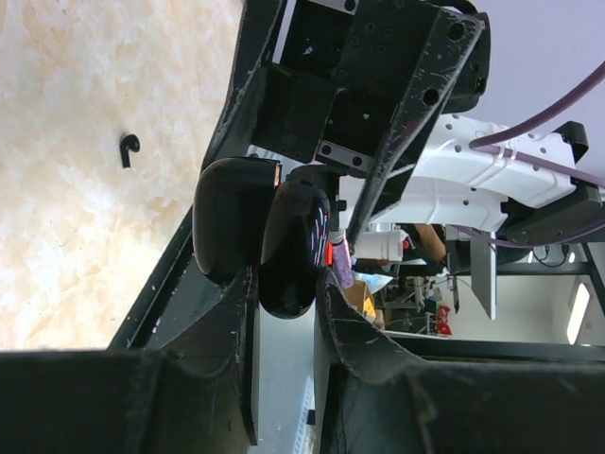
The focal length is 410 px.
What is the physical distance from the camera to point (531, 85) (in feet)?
2.329

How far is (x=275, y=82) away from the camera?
23.4 cm

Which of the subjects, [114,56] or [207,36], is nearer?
[114,56]

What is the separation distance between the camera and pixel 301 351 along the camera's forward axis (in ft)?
2.626

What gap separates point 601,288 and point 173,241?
5.552 meters

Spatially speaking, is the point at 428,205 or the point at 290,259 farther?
the point at 428,205

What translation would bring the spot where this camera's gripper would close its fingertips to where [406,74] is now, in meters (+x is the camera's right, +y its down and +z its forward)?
(0.061, -0.101, 0.071)

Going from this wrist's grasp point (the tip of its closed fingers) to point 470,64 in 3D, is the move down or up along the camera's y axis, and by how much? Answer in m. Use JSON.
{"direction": "up", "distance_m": 0.128}

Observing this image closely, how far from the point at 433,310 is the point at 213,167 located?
6.248m

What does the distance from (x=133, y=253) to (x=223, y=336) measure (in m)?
0.321

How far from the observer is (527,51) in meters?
0.662

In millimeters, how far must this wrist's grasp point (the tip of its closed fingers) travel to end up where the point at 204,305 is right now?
356

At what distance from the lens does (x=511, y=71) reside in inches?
27.22

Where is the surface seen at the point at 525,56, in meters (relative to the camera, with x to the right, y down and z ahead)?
(0.358, -0.275, 0.668)

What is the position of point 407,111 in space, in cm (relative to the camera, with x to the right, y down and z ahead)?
(5.0, -5.5, 19.7)

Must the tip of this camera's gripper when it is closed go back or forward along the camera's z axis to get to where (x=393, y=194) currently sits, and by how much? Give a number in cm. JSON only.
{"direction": "forward", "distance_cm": 9.0}

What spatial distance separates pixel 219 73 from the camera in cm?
54.9

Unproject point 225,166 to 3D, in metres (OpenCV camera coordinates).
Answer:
(-0.028, -0.021, 0.145)

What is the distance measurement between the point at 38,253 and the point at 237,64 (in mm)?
201

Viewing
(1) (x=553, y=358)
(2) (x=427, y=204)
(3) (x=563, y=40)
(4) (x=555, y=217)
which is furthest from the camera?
(1) (x=553, y=358)

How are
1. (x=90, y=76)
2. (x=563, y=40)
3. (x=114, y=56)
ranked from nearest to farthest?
(x=90, y=76) < (x=114, y=56) < (x=563, y=40)

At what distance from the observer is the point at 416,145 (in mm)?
225

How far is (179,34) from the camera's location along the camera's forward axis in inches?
18.11

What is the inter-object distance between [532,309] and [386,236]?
15.359 ft

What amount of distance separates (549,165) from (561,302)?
5479 millimetres

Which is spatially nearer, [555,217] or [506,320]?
[555,217]

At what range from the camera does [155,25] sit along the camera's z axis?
42.0cm
